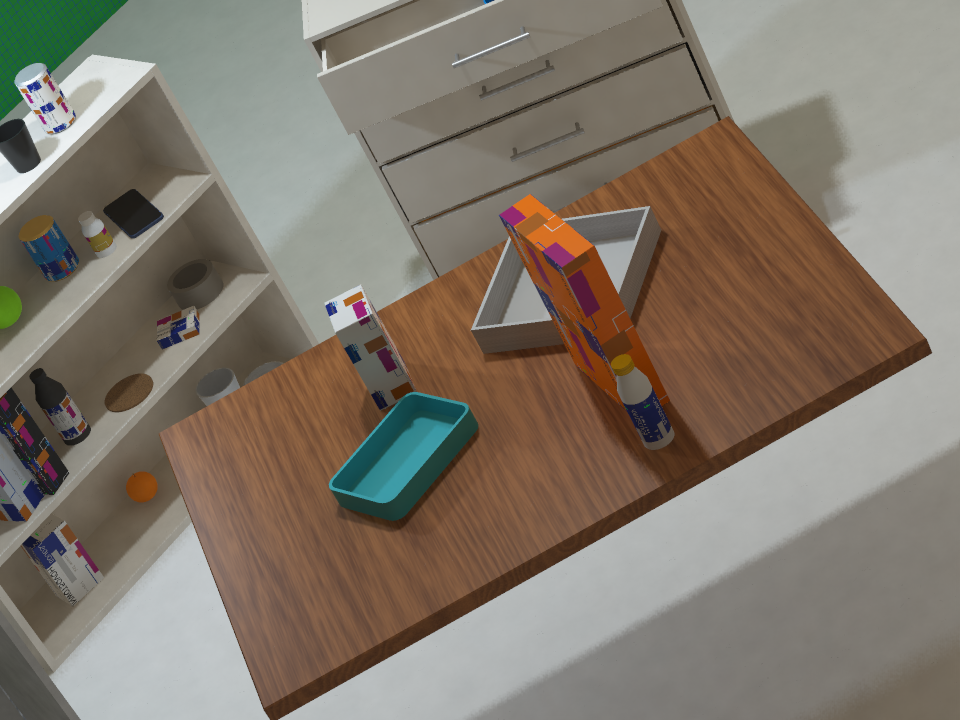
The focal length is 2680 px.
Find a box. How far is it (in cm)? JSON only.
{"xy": [370, 347], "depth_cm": 402.2}
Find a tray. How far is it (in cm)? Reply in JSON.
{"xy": [403, 455], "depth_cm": 397.7}
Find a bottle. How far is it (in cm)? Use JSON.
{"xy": [642, 404], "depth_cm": 370.6}
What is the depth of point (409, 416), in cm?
403.8
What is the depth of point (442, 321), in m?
4.199
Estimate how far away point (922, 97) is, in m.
5.340
